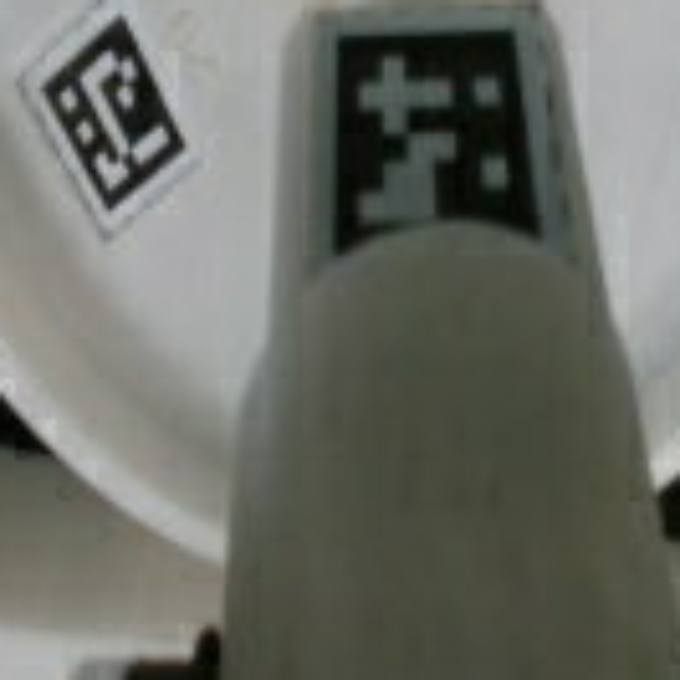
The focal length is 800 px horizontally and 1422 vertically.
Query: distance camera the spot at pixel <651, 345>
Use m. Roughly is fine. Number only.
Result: 0.18
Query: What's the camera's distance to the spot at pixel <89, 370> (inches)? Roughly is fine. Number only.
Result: 7
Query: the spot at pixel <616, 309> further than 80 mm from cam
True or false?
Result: true
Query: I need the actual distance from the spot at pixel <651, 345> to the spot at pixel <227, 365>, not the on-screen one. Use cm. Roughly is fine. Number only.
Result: 10
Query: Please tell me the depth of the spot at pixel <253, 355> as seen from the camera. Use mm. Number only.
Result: 182
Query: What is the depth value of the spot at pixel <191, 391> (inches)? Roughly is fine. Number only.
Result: 7
